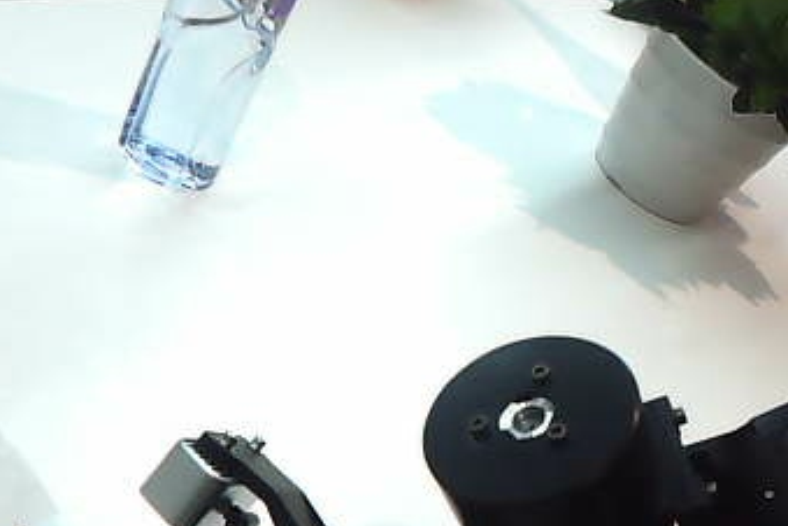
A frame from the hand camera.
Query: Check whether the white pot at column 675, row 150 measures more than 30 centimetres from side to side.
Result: No
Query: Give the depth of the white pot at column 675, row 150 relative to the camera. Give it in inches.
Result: Depth: 34.2 inches.
